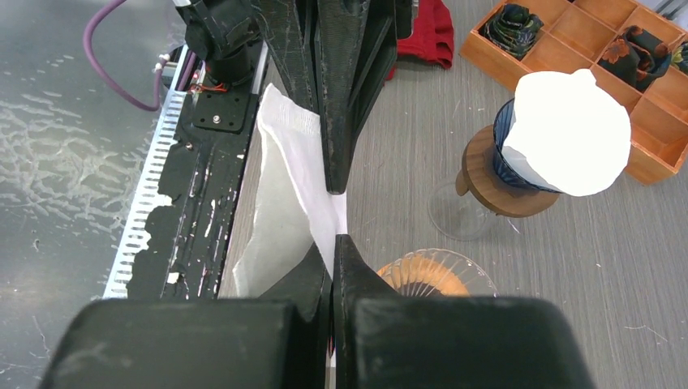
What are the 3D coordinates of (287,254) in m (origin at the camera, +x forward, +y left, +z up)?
(0.119, 0.018, -0.019)

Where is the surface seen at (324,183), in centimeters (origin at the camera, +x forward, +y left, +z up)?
(13.8, 0.6, 0.6)

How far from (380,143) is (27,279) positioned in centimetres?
47.0

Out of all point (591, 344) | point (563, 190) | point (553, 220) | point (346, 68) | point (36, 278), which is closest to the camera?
point (346, 68)

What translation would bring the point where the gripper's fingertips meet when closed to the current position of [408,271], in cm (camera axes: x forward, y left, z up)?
(14.4, -6.0, -4.2)

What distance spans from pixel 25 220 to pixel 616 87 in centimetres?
83.6

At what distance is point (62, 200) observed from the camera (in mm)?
441

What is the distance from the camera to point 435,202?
0.482 meters

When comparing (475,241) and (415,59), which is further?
(415,59)

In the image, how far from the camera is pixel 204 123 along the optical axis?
0.486 m

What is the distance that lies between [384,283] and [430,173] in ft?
1.399

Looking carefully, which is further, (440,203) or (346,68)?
(440,203)

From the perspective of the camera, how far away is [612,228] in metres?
0.490

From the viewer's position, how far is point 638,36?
52.6 cm

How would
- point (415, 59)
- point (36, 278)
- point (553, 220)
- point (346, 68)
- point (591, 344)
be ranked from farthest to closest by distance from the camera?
point (415, 59) > point (553, 220) > point (591, 344) > point (36, 278) > point (346, 68)

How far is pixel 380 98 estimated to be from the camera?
0.531 metres

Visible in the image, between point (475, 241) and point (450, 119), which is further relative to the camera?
point (450, 119)

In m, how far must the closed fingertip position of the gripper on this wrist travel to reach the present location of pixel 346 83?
0.064

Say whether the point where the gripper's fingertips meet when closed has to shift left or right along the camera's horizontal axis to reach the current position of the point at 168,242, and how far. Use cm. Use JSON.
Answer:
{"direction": "left", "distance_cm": 20.9}

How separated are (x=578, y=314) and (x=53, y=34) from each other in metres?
0.840

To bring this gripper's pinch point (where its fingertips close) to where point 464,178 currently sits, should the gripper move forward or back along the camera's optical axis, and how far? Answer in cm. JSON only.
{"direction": "forward", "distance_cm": 19.8}

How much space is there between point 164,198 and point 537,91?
431 mm

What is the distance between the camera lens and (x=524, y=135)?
265 mm

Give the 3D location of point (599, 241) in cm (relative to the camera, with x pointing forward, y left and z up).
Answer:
(48.2, -36.0, -5.9)

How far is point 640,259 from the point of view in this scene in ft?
1.567

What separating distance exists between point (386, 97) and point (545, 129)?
29.7 centimetres

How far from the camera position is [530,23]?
0.512 meters
